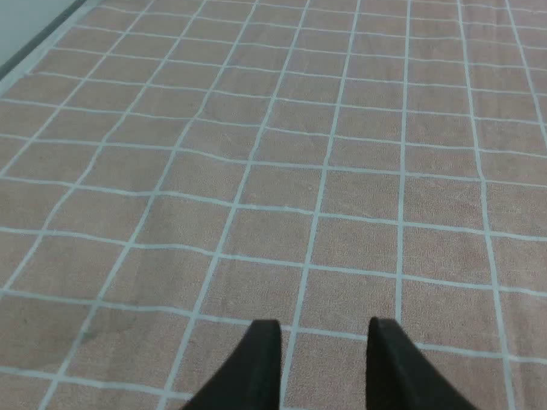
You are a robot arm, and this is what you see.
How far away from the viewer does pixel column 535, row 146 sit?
Its depth is about 14 inches.
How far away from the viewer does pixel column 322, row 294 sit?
Its depth is about 10 inches.
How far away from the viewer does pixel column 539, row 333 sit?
Its depth is about 10 inches.
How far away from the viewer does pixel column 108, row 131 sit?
Its depth is about 14 inches.
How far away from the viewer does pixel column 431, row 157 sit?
Its depth is about 13 inches.
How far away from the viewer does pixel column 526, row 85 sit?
Its depth is about 16 inches.
